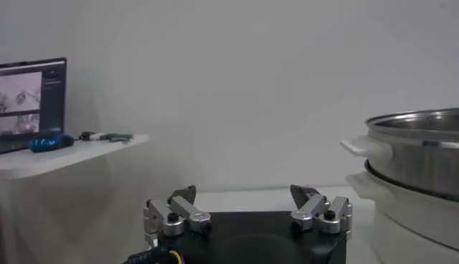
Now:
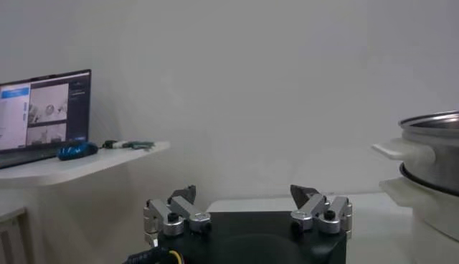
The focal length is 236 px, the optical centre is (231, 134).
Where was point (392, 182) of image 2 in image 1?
[357, 177]
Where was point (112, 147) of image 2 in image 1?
[89, 139]
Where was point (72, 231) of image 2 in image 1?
[46, 225]
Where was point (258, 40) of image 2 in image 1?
[240, 36]
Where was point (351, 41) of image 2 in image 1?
[329, 41]
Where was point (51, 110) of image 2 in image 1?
[22, 99]
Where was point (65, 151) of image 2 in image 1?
[38, 142]
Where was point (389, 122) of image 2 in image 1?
[360, 119]
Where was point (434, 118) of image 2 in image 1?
[396, 117]
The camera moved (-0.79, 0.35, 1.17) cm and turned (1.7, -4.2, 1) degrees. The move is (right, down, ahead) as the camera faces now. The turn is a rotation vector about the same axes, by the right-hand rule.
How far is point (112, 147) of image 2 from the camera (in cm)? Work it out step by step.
Match in image 1: (89, 139)
Lens distortion: small
Corrected for the turn = (89, 139) rotated by (-1.7, 4.2, -1) degrees = (112, 148)
Shift in y = 148 - 147 = 1 px, too small to triangulate
Estimated depth ≈ 64.8 cm
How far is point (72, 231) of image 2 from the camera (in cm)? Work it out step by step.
Match in image 1: (46, 225)
Lens distortion: small
Corrected for the turn = (46, 225) rotated by (-1.7, 4.2, -1) degrees = (72, 231)
Shift in x = 72 - 72 = 0 px, too small to triangulate
Estimated depth ≈ 90.9 cm
